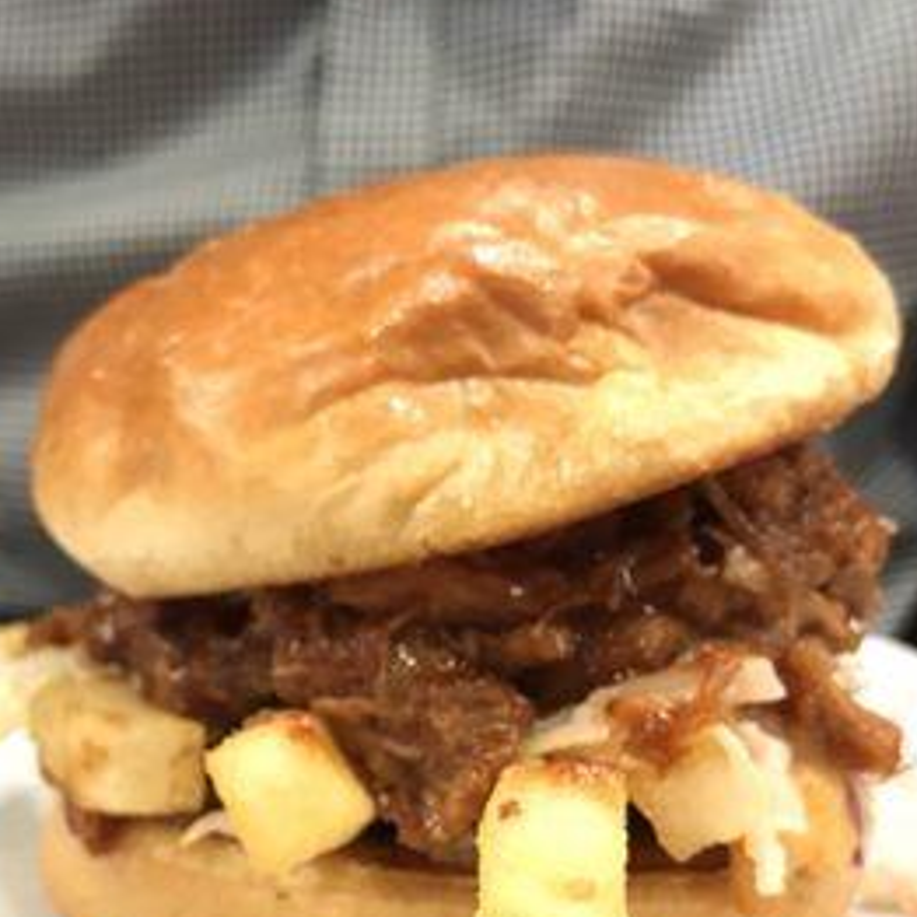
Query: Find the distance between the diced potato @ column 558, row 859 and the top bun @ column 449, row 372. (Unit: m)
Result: 0.065 m
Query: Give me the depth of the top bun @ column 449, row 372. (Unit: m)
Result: 0.345 m
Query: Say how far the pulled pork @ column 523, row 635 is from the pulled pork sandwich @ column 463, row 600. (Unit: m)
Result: 0.009 m
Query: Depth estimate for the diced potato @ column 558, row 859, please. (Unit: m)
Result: 0.326 m
